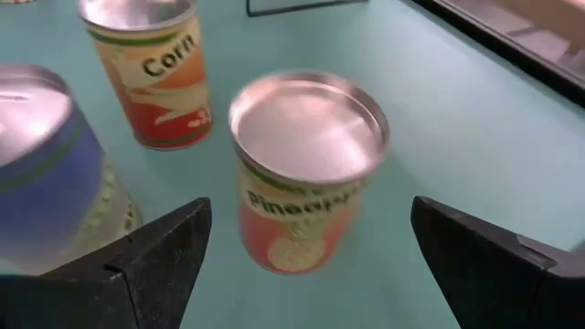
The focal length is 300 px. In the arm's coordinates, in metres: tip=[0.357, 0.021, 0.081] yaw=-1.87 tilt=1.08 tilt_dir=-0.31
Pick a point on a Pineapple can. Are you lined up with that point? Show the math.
Pineapple can: at (306, 164)
Going straight down, the gripper lands at: (304, 294)
Offset right in the image ≈ -0.005 m
Offset up in the image ≈ 0.016 m
Image right, in the arm's axes = (cos(yaw), sin(yaw)) = (cos(-1.87), sin(-1.87)) = (-0.295, -0.956)
Image up, in the arm's axes = (-sin(yaw), cos(yaw)) = (0.956, -0.295)
Move = offset right × image right + offset up × image up = -0.005 × (-0.295, -0.956) + 0.016 × (0.956, -0.295) = (0.017, 0.000) m
New position = tip + move = (0.357, 0.021) + (0.017, 0.000) = (0.374, 0.021) m
Distance to move = √(0.017² + 0.000²) = 0.017 m
Lined up (within 0.02 m)? 0.017 < 0.02, so yes
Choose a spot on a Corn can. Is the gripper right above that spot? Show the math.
Corn can: at (151, 64)
Going straight down, the gripper lands at: (304, 294)
Offset right in the image ≈ -0.093 m
Offset up in the image ≈ 0.101 m
Image right, in the arm's axes = (cos(yaw), sin(yaw)) = (cos(-1.87), sin(-1.87)) = (-0.295, -0.956)
Image up, in the arm's axes = (-sin(yaw), cos(yaw)) = (0.956, -0.295)
Move = offset right × image right + offset up × image up = -0.093 × (-0.295, -0.956) + 0.101 × (0.956, -0.295) = (0.124, 0.059) m
New position = tip + move = (0.357, 0.021) + (0.124, 0.059) = (0.481, 0.080) m
Distance to move = √(0.124² + 0.059²) = 0.137 m
Lined up (within 0.02 m)? 0.137 ≥ 0.02, so no
